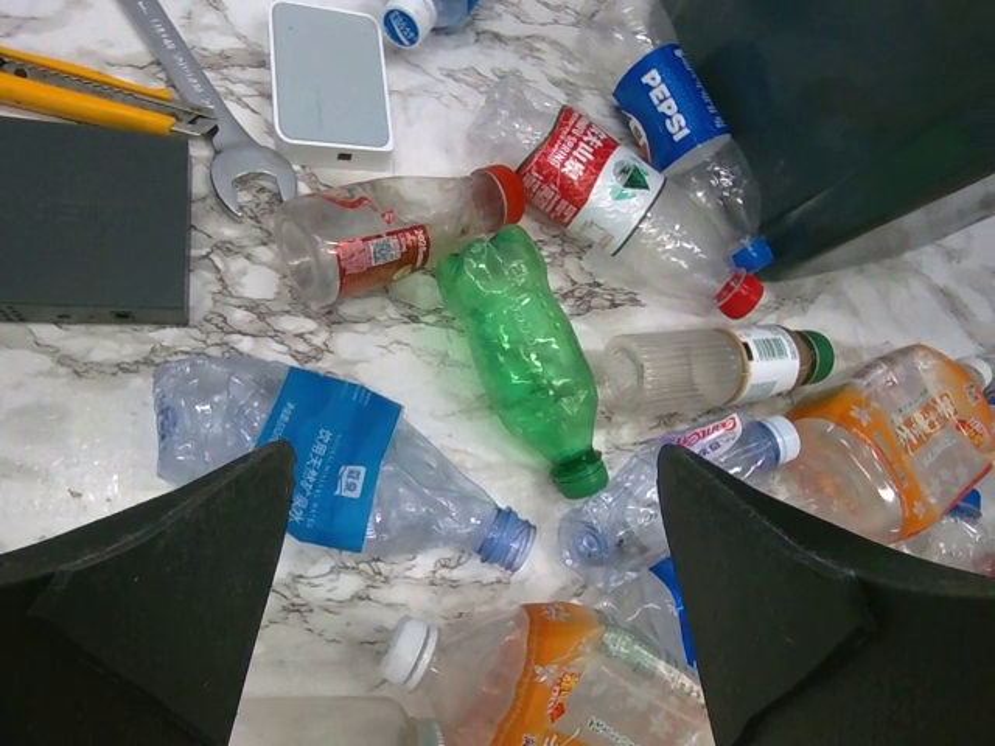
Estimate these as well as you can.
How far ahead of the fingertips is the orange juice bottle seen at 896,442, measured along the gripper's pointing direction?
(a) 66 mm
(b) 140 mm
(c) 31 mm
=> b
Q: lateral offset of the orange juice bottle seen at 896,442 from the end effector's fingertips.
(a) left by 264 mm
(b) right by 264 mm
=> b
